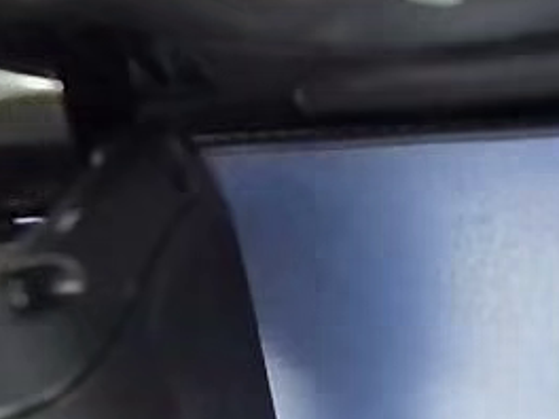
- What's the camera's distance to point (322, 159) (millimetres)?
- Estimated at 67 millimetres.
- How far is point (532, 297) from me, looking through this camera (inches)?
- 2.4 inches.
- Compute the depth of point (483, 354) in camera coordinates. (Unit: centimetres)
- 6.4 centimetres from the camera.
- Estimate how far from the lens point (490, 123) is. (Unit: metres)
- 0.061 metres.
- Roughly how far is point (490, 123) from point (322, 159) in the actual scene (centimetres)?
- roughly 1.7 centimetres
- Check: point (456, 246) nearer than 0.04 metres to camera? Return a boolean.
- false
